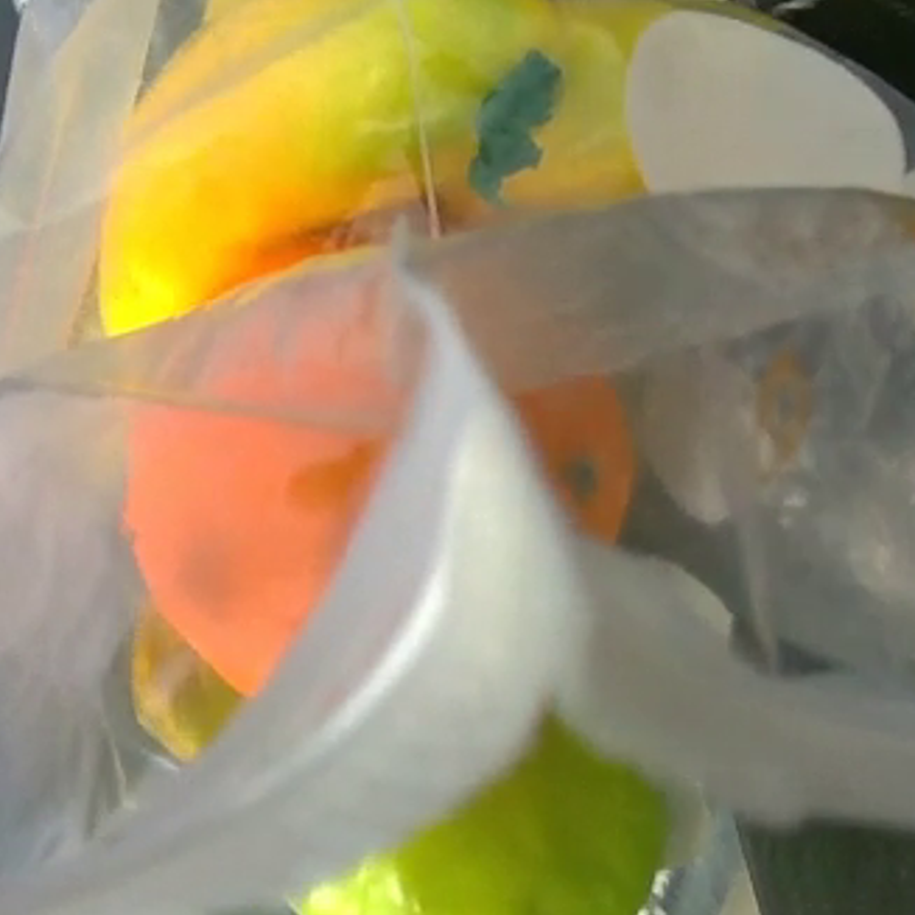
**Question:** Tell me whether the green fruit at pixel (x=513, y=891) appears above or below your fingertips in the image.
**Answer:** below

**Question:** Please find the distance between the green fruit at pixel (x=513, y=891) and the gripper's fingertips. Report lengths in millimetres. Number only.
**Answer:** 37

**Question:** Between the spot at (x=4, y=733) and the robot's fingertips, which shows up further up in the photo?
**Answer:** the robot's fingertips

